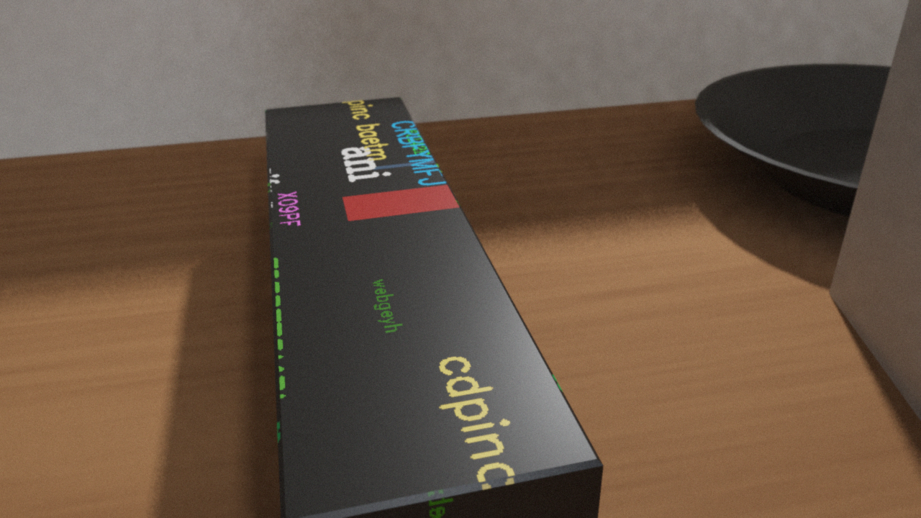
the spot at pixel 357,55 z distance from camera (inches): 15
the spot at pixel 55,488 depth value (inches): 6
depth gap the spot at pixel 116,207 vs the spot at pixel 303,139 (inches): 2
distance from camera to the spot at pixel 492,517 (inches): 4
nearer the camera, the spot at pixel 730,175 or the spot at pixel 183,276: spot at pixel 183,276
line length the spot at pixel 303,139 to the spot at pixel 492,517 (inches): 6
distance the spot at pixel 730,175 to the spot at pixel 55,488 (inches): 10
